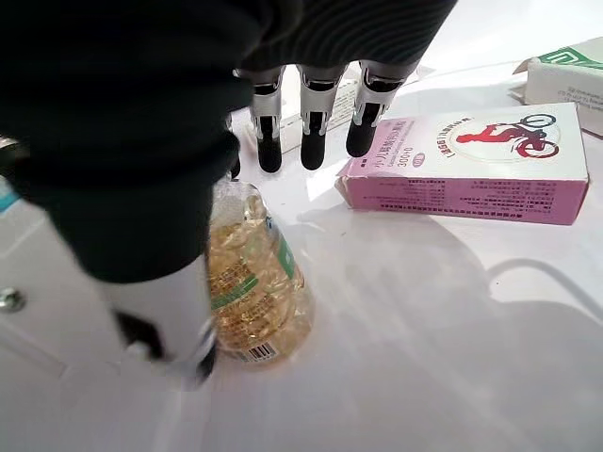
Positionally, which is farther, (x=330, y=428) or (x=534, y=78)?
(x=534, y=78)

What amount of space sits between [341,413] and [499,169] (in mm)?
128

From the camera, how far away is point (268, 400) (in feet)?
0.409

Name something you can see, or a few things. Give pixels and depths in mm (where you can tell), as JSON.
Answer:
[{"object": "matt pink cardboard box", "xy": [471, 165], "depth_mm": 144}, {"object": "clear plastic bottle", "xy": [255, 282]}]

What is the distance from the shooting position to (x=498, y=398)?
99mm

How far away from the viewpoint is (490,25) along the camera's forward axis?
1.014 ft

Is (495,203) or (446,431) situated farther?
(495,203)

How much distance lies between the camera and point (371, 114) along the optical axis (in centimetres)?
10.5

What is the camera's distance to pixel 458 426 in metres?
0.098

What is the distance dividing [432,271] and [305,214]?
8.8 centimetres

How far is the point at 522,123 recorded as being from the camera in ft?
0.496

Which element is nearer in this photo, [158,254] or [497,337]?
[158,254]

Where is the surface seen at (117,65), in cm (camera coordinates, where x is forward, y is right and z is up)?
(3.4, -2.1, 1.9)

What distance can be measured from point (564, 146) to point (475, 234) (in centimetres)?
5.5

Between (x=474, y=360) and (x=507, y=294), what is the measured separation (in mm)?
33

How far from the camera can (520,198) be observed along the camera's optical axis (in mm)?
135

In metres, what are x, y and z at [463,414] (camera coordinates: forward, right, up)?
(0.100, 0.057, -0.064)

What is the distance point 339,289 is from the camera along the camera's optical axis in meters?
0.149
